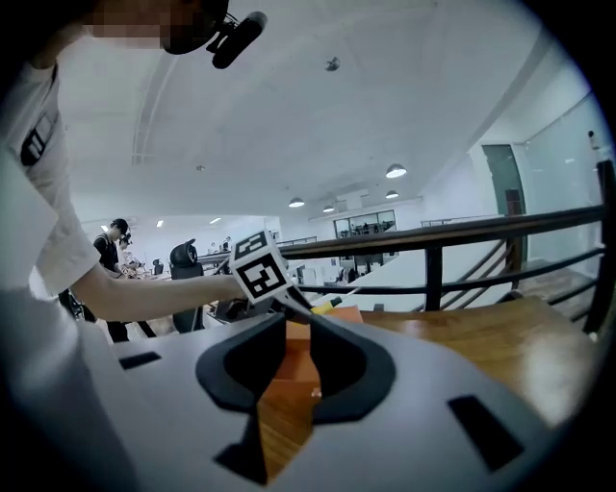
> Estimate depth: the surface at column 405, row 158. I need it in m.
3.629
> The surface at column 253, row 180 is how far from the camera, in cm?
406.4
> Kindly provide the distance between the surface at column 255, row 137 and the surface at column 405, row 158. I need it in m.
4.471
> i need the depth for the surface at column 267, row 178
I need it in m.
4.146
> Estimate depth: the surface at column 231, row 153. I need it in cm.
281.9
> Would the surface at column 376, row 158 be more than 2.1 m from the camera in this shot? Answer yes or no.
Yes
